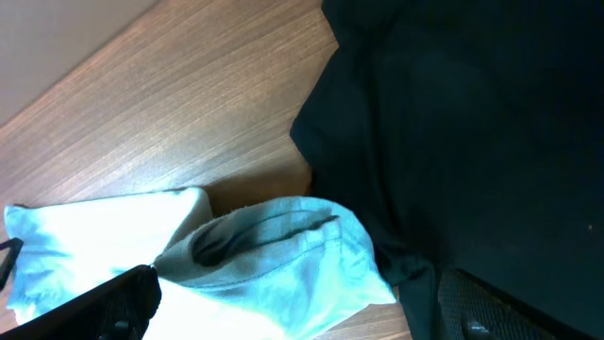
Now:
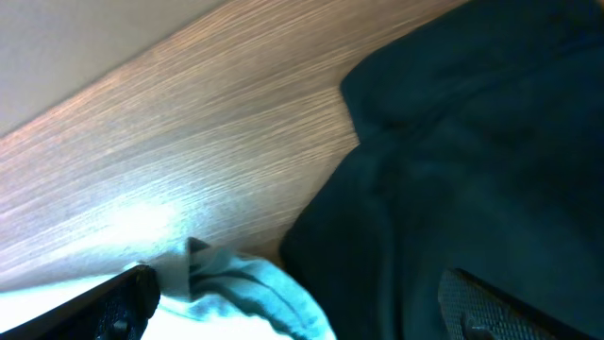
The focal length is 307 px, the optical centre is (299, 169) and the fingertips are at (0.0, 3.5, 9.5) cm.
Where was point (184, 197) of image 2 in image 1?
[211, 111]
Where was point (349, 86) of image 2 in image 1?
[328, 6]
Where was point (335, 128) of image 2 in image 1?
[321, 40]
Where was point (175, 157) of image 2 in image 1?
[199, 82]
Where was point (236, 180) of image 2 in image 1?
[251, 91]
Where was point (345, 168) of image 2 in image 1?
[331, 68]
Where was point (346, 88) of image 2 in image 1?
[326, 8]
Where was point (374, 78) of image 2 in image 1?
out of view
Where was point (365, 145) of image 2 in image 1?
[343, 47]
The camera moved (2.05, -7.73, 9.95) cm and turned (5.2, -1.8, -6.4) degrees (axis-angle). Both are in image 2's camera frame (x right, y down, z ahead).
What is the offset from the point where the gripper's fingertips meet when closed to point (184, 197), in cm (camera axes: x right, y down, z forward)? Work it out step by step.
In image 1: (211, 111)
Lens distortion: small
Corrected for the turn = (211, 111) rotated by (-5.2, 1.8, 6.4) degrees = (228, 131)
Parallax in y = 131 - 197 = -66 px
Pixels from centre = 131 - 169 = -38 px
Depth = (focal length × move down - pixels from centre × move ahead) / parallax = (307 × (-7.73) - (-38) × 9.95) / (-66) = (-2373.11 - (-378.1)) / (-66) = -1995.01 / (-66) = 30.2 cm
Right of the camera = (x - centre x) × depth / focal length = (184 - 299) × 30.2 / 307 = -11.3 cm
Down from the camera = (y - centre y) × depth / focal length = (197 - 169) × 30.2 / 307 = 2.8 cm
Offset = (right, down, depth) - fingertips = (-11.3, 2.8, 30.2) - (0.0, 3.5, 9.5) = (-11.3, -0.7, 20.7) cm
If I closed now, would that point be between the fingertips? no
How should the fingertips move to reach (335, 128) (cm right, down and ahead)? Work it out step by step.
In image 1: (321, 40)
Lens distortion: small
Corrected for the turn = (321, 40) rotated by (-5.2, 1.8, 6.4) degrees = (342, 75)
Parallax in y = 75 - 128 = -53 px
Pixels from centre = 75 - 169 = -94 px
Depth = (focal length × move down - pixels from centre × move ahead) / parallax = (307 × (-7.73) - (-94) × 9.95) / (-53) = (-2373.11 - (-935.3)) / (-53) = -1437.81 / (-53) = 27.1 cm
Right of the camera = (x - centre x) × depth / focal length = (335 - 299) × 27.1 / 307 = 3.2 cm
Down from the camera = (y - centre y) × depth / focal length = (128 - 169) × 27.1 / 307 = -3.6 cm
Offset = (right, down, depth) - fingertips = (3.2, -3.6, 27.1) - (0.0, 3.5, 9.5) = (3.2, -7.1, 17.6) cm
If I closed now, would that point be between the fingertips? no
